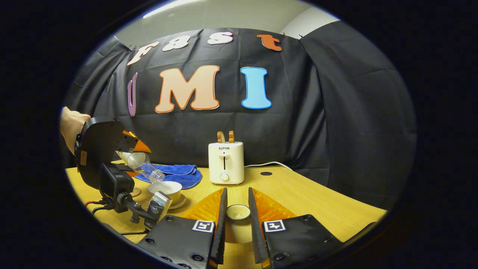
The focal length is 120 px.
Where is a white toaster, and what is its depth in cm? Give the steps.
Pixel: (226, 152)
Edge pixels: (208, 163), (243, 162)
Span in the image = sqrt((243 - 208)**2 + (163 - 162)**2) = 35 px
True span ~ 12.9 cm
Depth = focal length * true span / span in the image = 120 * 12.9 / 35 = 44.2 cm
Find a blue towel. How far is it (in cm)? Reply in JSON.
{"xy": [185, 175], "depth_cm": 45.4}
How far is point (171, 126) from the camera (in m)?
0.609
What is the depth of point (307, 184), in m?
0.348
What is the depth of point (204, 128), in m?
0.632
